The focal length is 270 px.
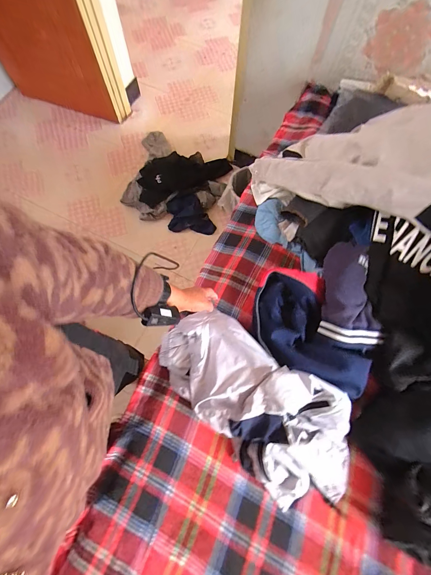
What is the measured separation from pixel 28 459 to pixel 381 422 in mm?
689

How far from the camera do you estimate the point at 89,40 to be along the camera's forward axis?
1148mm

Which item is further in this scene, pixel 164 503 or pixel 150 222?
pixel 150 222

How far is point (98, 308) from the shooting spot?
1.237ft

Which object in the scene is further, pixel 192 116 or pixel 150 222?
pixel 192 116

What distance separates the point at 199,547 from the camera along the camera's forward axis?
1.990 ft

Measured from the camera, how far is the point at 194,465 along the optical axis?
64.1 centimetres

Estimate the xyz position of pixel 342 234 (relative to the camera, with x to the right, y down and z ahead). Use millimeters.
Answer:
(331, -153, 710)

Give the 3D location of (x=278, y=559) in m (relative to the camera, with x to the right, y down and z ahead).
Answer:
(0.123, 0.532, 0.606)

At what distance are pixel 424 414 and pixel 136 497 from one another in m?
0.632

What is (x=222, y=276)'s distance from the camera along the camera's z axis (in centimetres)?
76.5

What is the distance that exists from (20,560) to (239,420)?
0.416m

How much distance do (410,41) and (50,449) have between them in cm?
125.1

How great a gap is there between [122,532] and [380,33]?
1.457m

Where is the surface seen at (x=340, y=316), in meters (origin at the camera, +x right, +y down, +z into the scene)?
(0.282, 0.054, 0.633)

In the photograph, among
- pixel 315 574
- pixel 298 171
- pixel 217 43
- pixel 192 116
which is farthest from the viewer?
pixel 217 43

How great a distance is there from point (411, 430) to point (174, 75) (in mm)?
2013

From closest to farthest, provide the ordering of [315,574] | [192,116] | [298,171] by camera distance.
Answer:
[315,574], [298,171], [192,116]

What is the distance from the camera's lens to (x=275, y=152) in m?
0.884

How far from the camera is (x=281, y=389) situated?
58.1 centimetres

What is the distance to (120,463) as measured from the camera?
2.080 ft

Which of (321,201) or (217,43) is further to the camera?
(217,43)

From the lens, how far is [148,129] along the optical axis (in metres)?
1.496
